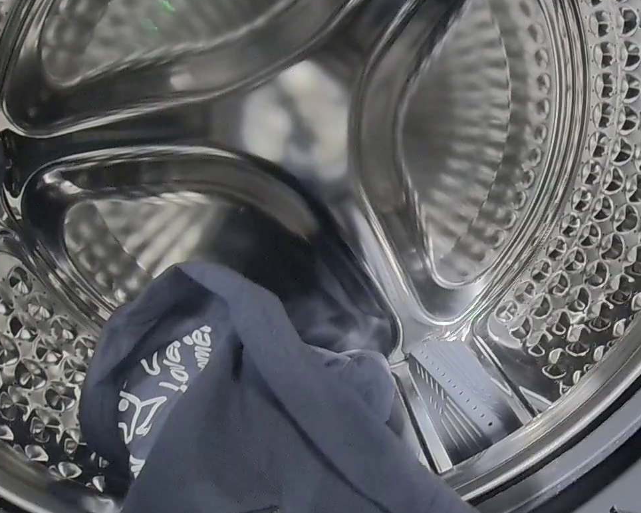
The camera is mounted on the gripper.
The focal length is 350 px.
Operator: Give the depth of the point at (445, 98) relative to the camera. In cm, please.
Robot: 26.8
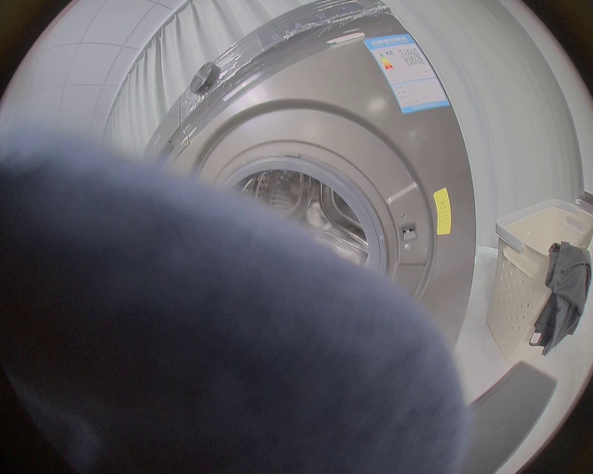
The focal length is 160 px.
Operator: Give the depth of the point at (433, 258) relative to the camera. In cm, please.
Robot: 17.3
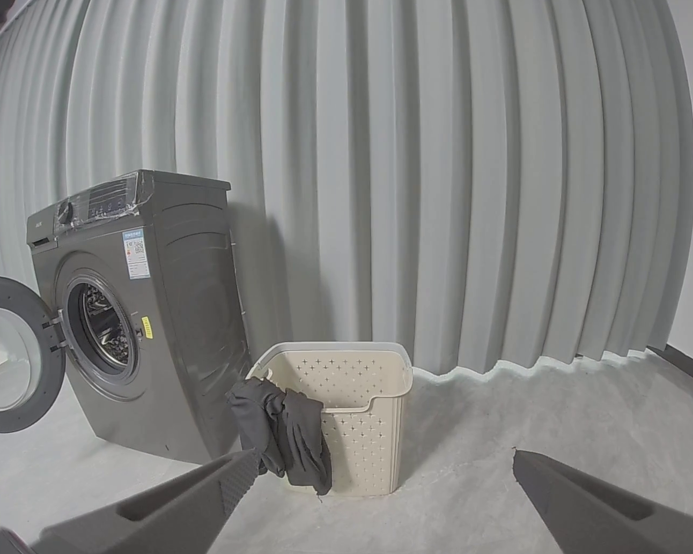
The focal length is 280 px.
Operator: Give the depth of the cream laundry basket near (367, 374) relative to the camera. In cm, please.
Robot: 77.0
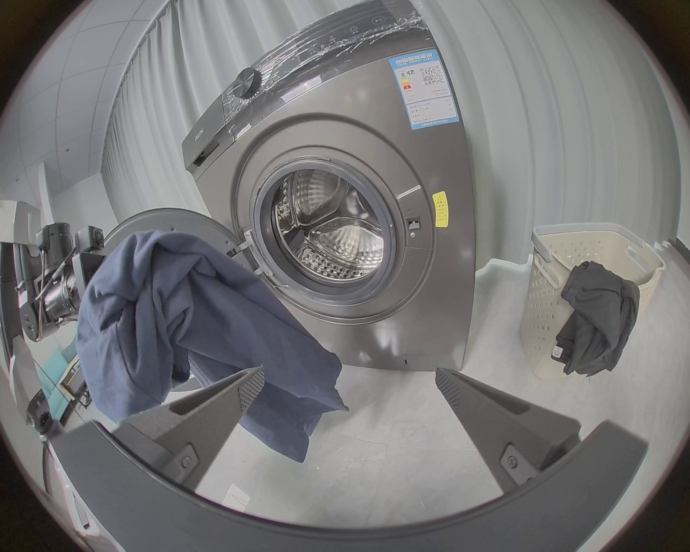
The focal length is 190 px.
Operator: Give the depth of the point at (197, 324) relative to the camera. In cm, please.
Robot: 16.0
